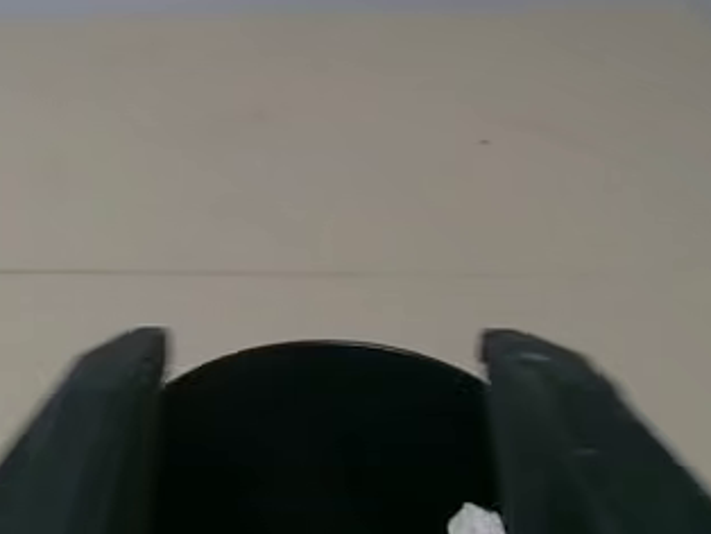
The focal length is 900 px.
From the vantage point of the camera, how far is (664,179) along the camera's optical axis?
58.8 cm

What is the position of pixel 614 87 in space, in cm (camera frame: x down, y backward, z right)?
(-14.6, -75.9, 20.6)

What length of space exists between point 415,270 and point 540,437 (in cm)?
37.3

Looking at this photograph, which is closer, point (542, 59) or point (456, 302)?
point (456, 302)

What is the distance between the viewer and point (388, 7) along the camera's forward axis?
1.263 meters

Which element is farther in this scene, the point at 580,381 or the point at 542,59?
the point at 542,59

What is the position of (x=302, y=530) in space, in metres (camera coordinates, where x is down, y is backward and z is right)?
(0.062, -0.209, -0.013)

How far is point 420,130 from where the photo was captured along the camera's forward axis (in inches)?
26.27

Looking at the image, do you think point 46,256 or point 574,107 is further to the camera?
point 574,107

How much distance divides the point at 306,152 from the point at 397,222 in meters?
0.125

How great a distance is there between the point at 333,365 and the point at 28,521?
121 millimetres

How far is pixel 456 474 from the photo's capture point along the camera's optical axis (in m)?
0.193

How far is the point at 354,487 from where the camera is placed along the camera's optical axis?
0.206 meters

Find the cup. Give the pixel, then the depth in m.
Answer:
(306, 510), 0.207 m

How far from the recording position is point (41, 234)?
20.05 inches

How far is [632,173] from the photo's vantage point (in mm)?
599

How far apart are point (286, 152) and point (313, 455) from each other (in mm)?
440

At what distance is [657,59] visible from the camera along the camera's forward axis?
0.837 meters
